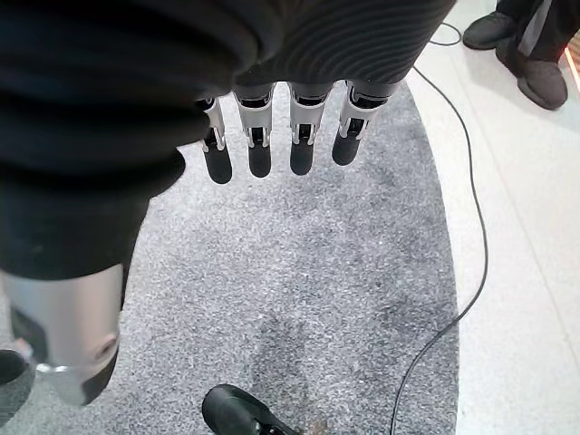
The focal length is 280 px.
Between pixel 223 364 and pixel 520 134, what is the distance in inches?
36.57

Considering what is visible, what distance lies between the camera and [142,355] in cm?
50.0

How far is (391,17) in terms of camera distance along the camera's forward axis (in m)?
0.078

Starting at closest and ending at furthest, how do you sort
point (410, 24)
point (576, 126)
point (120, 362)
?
point (410, 24) → point (120, 362) → point (576, 126)

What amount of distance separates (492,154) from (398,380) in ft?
2.007

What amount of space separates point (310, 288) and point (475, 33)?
3.383ft

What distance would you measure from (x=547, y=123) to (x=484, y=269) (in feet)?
1.770

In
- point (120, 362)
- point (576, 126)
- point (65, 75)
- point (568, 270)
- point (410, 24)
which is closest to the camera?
point (65, 75)

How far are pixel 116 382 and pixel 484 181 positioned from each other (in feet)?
2.867

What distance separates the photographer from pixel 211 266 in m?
0.573

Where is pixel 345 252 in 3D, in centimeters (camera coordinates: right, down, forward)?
(14.3, 4.1, 58.9)

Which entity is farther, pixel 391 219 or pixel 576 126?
pixel 576 126

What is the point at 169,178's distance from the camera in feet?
0.198

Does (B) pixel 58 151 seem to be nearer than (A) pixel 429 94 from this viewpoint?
Yes

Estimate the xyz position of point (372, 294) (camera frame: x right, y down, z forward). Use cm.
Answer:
(18.3, 11.8, 54.9)

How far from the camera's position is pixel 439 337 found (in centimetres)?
51.4

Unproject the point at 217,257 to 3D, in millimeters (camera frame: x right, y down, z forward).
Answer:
(-120, 51, 582)

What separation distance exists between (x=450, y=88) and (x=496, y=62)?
0.225m

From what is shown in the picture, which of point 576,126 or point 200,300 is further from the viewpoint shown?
point 576,126

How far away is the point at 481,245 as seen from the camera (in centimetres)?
60.1

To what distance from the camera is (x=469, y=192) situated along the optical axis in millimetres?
668

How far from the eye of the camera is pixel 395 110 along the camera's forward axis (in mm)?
795

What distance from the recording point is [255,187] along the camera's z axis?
663 millimetres
